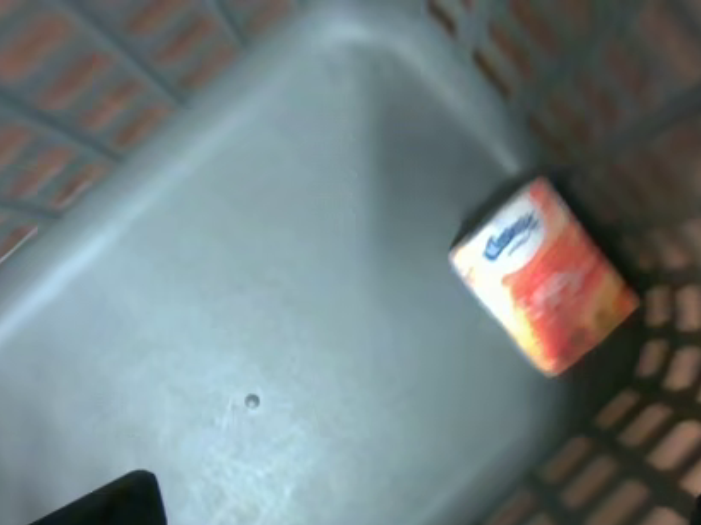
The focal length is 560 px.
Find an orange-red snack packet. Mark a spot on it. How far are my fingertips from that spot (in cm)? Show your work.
Where the fingertips would meet: pixel (418, 505), depth ≈ 9.5 cm
Orange-red snack packet: pixel (529, 262), depth ≈ 24.3 cm
Ahead = object depth − fingertip depth = 24.3 − 9.5 = 14.8 cm
Right of the fingertips ≈ 4.7 cm
Down from the fingertips ≈ -5.4 cm
Total distance = √(ahead² + right² + down²) = √(14.8² + 4.7² + (-5.4)²) = 16.4 cm
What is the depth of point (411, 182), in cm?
26.3
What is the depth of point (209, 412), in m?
0.26
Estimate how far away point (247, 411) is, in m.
0.26
